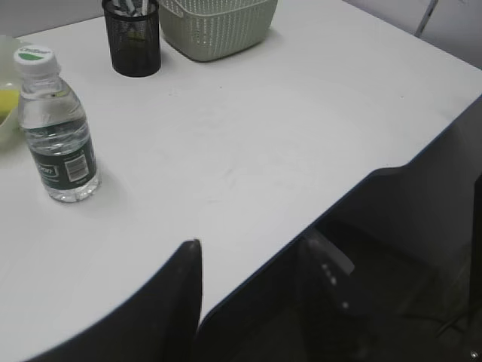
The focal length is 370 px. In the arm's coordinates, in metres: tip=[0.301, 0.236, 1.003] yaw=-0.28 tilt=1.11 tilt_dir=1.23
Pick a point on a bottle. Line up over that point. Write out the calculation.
Bottle: at (53, 120)
Where the gripper would land: below the image
Offset right in the image ≈ -0.159 m
Offset up in the image ≈ 0.201 m
Image right, in the arm's axes = (cos(yaw), sin(yaw)) = (cos(-0.28), sin(-0.28)) = (0.961, -0.276)
Image up, in the arm's axes = (-sin(yaw), cos(yaw)) = (0.276, 0.961)
Move = offset right × image right + offset up × image up = -0.159 × (0.961, -0.276) + 0.201 × (0.276, 0.961) = (-0.097, 0.237) m
New position = tip + move = (0.301, 0.236) + (-0.097, 0.237) = (0.204, 0.473) m
Distance to move = √((-0.097)² + 0.237²) = 0.256 m
Lined up before moving (within 0.02 m)? 0.256 ≥ 0.02, so no
